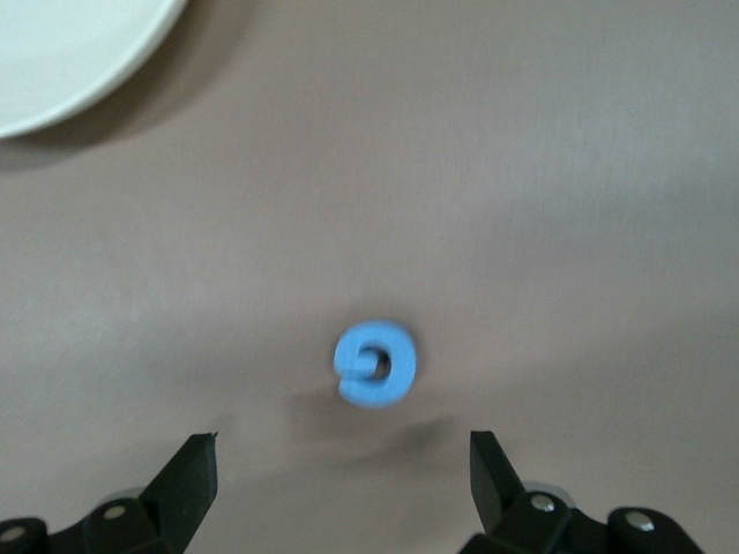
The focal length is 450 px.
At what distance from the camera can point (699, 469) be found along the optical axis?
0.17 meters

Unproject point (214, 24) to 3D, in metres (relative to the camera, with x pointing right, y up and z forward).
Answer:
(-0.063, 0.101, 0.176)

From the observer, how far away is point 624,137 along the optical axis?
6.62 inches

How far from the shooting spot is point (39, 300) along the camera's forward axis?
187 mm

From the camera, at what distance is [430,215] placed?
0.572ft

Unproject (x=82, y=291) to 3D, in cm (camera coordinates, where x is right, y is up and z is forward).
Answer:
(-12.1, -0.5, 18.5)

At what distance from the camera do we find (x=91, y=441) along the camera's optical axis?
0.617 ft

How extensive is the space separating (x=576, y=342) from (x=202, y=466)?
14.0cm

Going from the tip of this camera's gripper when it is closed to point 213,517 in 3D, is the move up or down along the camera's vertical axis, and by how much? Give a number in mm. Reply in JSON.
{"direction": "down", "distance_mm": 40}

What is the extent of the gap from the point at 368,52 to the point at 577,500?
0.636ft

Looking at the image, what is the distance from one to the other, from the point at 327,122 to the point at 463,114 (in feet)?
0.17

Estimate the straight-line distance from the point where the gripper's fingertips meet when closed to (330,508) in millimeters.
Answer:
39

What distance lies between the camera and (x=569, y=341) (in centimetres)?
17.2

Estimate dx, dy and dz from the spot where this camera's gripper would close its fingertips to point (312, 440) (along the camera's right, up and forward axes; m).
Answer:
(-0.014, -0.006, 0.017)

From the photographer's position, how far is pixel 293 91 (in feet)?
0.58

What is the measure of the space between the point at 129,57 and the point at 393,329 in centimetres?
13.3

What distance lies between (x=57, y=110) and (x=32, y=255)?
2.69 inches

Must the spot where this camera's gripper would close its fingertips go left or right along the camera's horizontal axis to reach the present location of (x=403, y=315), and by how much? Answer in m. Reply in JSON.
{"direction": "right", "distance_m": 0.023}

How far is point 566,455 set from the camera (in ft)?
0.57

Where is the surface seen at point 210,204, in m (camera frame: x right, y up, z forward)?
(-0.065, 0.030, 0.180)

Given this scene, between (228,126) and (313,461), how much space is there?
140mm

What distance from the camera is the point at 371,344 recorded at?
0.557ft
